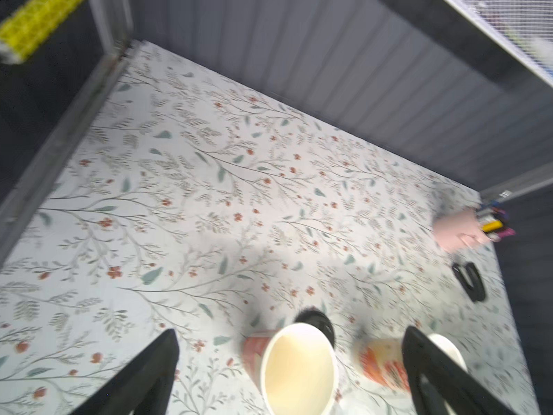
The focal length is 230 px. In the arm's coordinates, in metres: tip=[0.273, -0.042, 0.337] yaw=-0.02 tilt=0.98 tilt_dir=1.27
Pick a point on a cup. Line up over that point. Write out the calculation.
Cup: at (289, 362)
Going straight down, the gripper lands at: (210, 332)
Gap right in the picture ≈ 0.086 m
Gap up in the picture ≈ -0.031 m
Picture right, in the arm's axes = (cos(yaw), sin(yaw)) = (cos(-0.02), sin(-0.02)) = (1.000, -0.020)
Picture up, in the arm's axes = (-sin(yaw), cos(yaw)) = (0.020, 1.000)
Move = gap right * picture right + gap up * picture up = 0.086 * (1.000, -0.020) + (-0.031) * (0.020, 1.000) = (0.085, -0.033) m
Target = tip + move = (0.273, -0.042) + (0.085, -0.033) = (0.358, -0.075) m
Distance to move = sqrt(0.085^2 + (-0.033)^2) = 0.091 m
Lined up before the move (within 0.02 m)? 0.091 >= 0.02, so no
